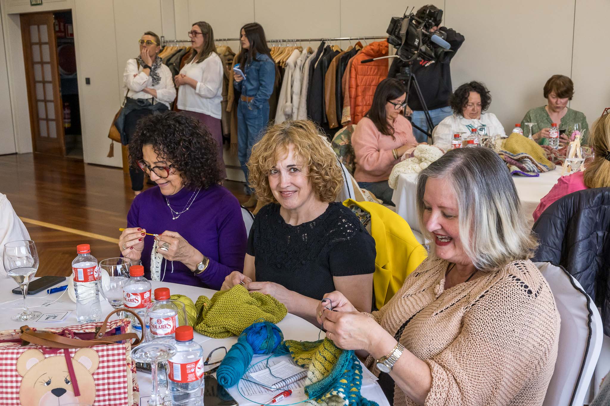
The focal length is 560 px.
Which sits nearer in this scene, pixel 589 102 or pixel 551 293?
pixel 551 293

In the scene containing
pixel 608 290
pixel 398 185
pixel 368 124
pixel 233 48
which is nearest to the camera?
pixel 608 290

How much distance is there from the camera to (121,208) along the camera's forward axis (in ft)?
19.4

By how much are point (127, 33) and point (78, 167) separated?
218cm

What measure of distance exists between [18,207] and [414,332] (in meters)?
5.66

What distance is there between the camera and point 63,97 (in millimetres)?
10297

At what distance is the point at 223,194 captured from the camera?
2383 millimetres

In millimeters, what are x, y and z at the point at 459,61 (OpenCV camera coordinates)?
(1599, -1468, 5805)

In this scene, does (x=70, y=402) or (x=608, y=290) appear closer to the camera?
(x=70, y=402)

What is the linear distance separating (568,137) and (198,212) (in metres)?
3.12

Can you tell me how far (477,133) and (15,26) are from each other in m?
8.62

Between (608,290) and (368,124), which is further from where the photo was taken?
(368,124)

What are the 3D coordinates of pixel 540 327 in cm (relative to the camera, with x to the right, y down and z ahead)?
(51, 27, 122)

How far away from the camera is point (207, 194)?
2.37 m

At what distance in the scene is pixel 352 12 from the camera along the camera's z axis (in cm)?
623

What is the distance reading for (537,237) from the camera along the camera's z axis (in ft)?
6.61

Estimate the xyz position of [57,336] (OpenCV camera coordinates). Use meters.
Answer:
(-0.49, 0.26, 1.10)

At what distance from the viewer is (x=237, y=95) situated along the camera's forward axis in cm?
663

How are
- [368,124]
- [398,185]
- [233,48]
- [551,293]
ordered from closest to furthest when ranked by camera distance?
[551,293], [398,185], [368,124], [233,48]

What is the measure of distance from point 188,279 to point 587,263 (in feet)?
4.89

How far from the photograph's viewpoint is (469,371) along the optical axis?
1.24m

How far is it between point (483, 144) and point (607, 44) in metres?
2.36

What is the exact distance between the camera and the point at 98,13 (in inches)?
320
